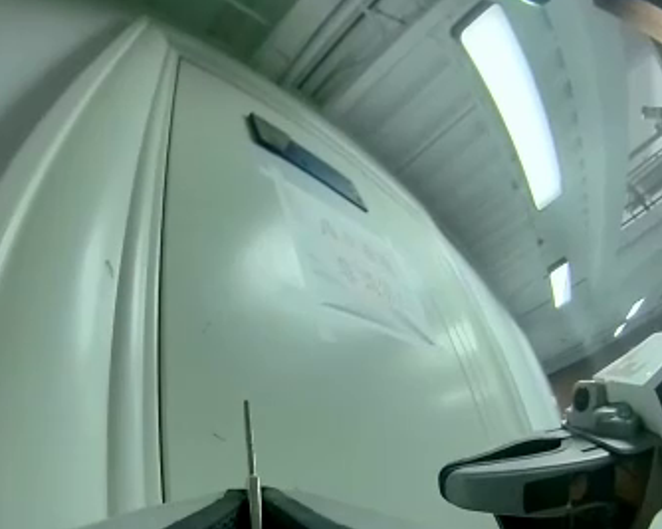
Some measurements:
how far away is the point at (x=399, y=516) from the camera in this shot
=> 8.3 inches.
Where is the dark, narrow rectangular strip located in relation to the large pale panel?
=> On the panel, near its top
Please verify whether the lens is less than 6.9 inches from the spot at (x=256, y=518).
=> Yes.
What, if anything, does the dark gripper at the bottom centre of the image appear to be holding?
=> It appears to be holding a thin, upright metallic piece.
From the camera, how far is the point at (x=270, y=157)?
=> 18.7 inches.
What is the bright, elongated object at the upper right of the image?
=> A ceiling light
